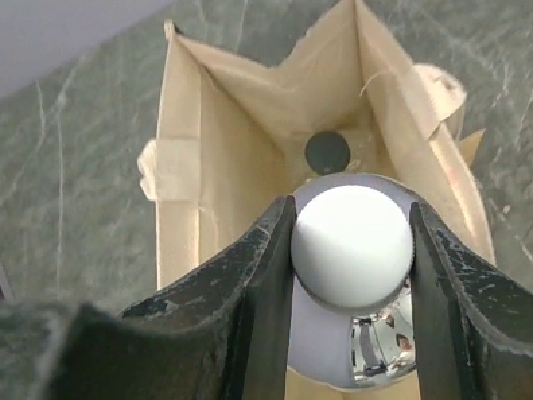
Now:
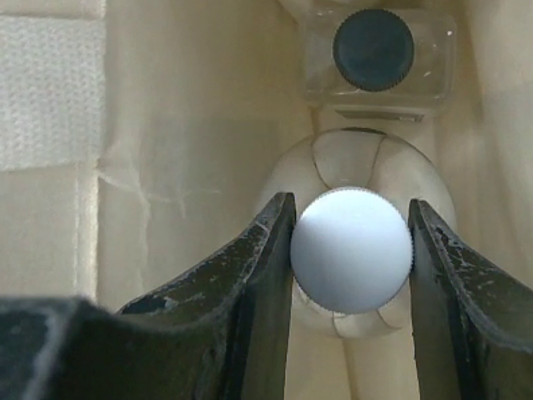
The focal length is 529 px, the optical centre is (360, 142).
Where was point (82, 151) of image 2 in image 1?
[193, 195]
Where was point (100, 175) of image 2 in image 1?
[199, 208]
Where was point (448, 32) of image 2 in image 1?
[369, 138]
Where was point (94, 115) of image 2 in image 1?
[197, 180]
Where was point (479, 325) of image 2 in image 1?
on the gripper
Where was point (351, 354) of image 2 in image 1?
[346, 391]
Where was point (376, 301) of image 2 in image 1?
moved
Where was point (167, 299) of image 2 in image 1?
on the gripper
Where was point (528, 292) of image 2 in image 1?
on the gripper
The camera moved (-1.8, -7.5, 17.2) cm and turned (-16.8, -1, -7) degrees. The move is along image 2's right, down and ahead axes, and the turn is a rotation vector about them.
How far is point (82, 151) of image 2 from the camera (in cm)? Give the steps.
Same point in image 1: (193, 195)
Lens distortion: small
Without the rotation = (193, 195) rotated by (16.8, 1, 7) degrees = (204, 18)
Shift in y = 18 - 151 = -133 px
Pixels from centre = 18 - 142 = -124 px
Depth = (focal length · move down - pixels from centre · move ahead) / shift = (529 · (-7.5) - (-124) · 17.2) / (-133) = (-3967.5 - (-2132.8)) / (-133) = -1834.7 / (-133) = 13.8 cm
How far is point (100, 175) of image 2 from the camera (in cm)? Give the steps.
Same point in image 1: (199, 208)
Lens distortion: small
Without the rotation = (199, 208) rotated by (16.8, 1, 7) degrees = (210, 32)
Shift in y = 32 - 175 = -143 px
Pixels from centre = 32 - 142 = -110 px
Depth = (focal length · move down - pixels from centre · move ahead) / shift = (529 · (-7.5) - (-110) · 17.2) / (-143) = (-3967.5 - (-1892)) / (-143) = -2075.5 / (-143) = 14.5 cm
